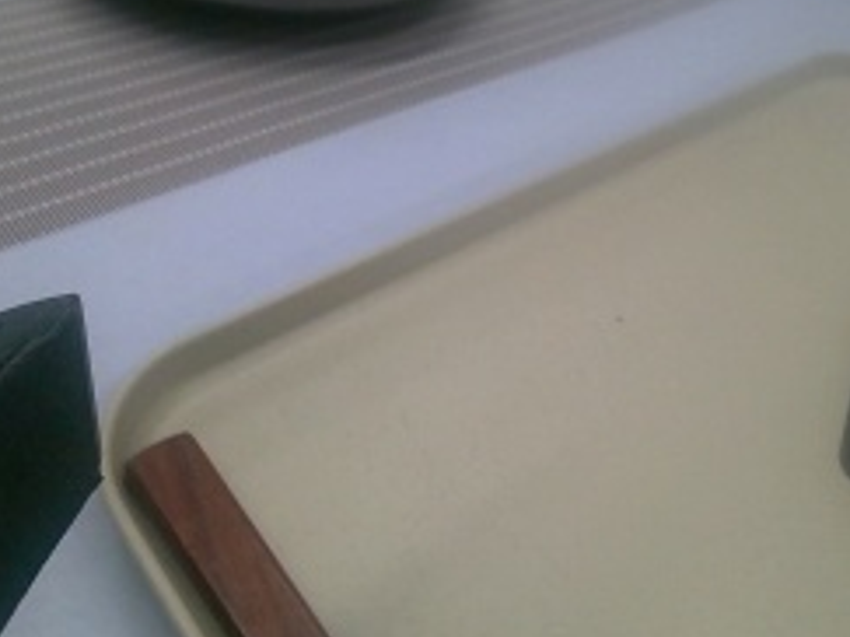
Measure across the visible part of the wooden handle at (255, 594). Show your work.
Actual span ≈ 1.5 cm
Endpoints: (220, 619), (286, 573)
Apparent span = √((286 - 220)² + (619 - 573)²) = 80 px
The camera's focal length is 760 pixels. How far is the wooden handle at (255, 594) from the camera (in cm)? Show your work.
Distance = focal length × actual span / apparent span = 760 × 1.5 / 80 = 14.2 cm
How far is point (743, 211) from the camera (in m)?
0.27
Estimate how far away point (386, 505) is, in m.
0.17
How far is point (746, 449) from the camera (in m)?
0.20
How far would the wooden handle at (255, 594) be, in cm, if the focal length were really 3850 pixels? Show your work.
Distance = focal length × actual span / apparent span = 3850 × 1.5 / 80 = 72.2 cm
